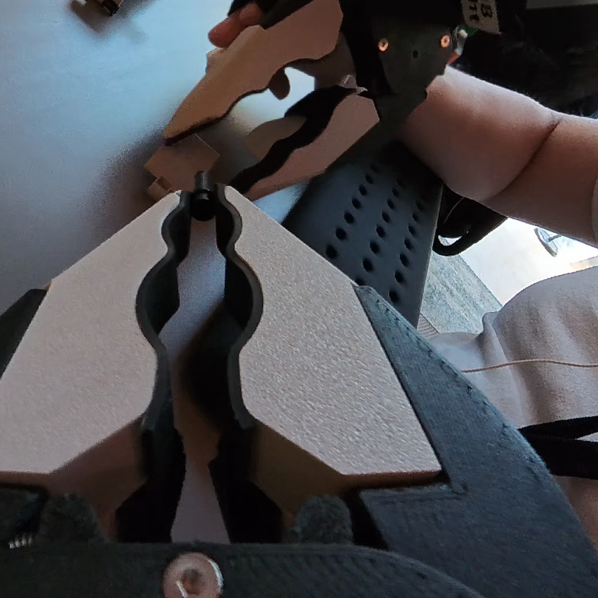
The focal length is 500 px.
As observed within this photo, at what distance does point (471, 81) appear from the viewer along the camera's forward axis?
1.361 feet

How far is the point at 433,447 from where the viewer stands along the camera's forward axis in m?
0.075

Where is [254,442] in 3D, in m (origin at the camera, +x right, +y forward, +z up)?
(-0.008, 0.073, -0.020)

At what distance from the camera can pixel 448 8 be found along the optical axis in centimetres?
25.3

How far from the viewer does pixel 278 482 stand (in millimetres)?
75

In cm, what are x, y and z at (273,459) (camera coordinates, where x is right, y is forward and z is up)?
(-0.5, 7.3, -2.2)

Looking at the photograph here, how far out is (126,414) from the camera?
70 mm

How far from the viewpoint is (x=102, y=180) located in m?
0.197

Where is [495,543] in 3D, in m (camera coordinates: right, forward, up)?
(0.021, 0.066, -0.027)

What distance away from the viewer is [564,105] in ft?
3.634

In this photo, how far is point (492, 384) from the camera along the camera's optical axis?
0.306 meters

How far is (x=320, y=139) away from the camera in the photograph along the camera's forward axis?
0.809ft
